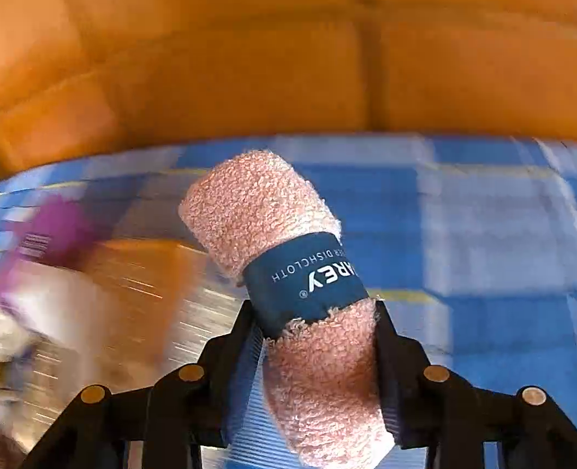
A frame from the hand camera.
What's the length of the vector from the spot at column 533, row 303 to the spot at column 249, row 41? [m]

About 0.413 meters

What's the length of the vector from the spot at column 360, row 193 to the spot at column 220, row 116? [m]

About 0.242 meters

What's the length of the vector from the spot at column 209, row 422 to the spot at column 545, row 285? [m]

About 0.297 meters

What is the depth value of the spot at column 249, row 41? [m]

About 0.357 meters

